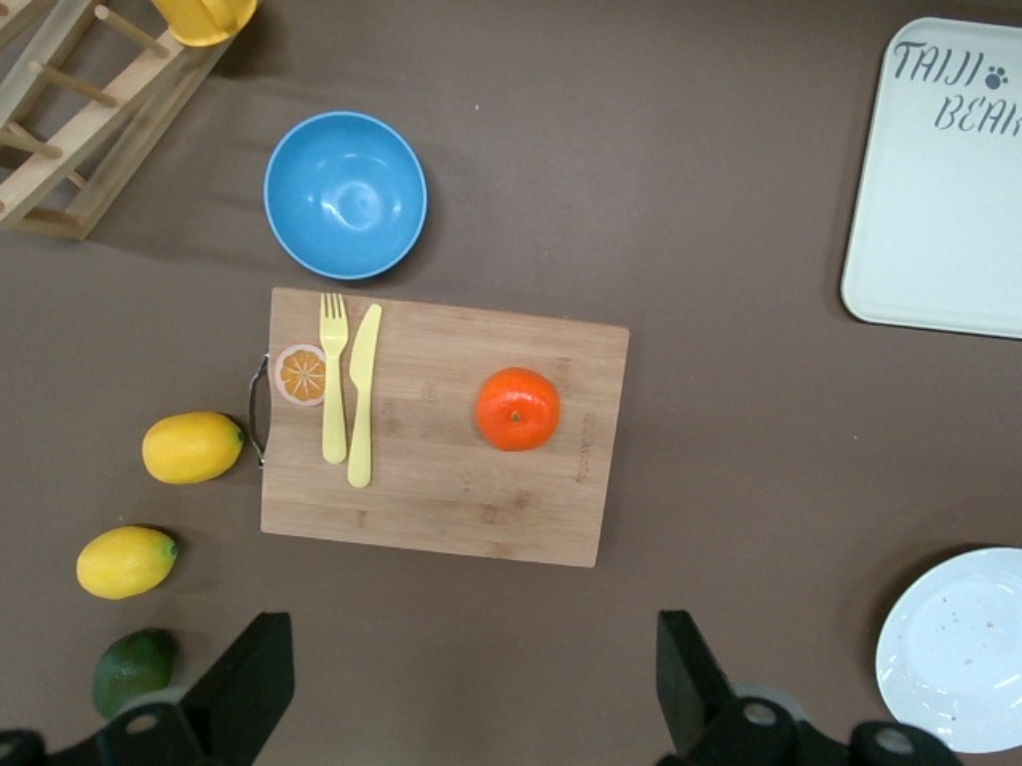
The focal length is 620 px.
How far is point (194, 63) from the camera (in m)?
0.519
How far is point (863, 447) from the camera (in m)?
0.607
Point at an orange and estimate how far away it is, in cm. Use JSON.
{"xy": [518, 410], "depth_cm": 52.5}
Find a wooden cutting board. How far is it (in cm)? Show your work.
Pixel: (449, 497)
Edge pixels: (270, 410), (612, 447)
Span in pixels = sqrt((612 - 270)^2 + (447 - 410)^2) = 344 px
True span: about 32.4 cm
Distance from the camera = focal length * true span / span in pixels = 620 * 32.4 / 344 = 58.4 cm
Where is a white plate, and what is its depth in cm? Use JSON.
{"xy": [958, 647], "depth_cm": 63.7}
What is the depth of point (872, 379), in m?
0.596
